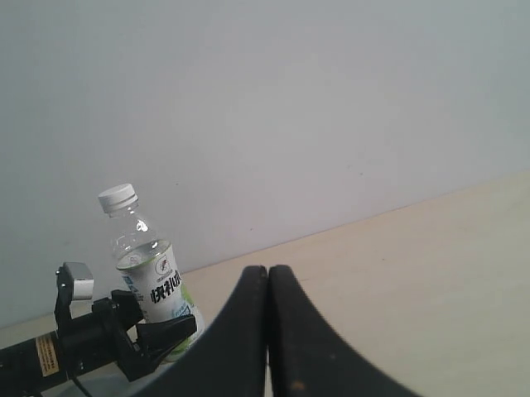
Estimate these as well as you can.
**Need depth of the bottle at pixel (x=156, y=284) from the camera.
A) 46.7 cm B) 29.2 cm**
A

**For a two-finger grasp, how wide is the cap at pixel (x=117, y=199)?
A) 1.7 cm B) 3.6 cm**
B

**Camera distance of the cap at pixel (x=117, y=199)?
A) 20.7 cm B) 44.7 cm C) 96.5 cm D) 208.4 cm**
B

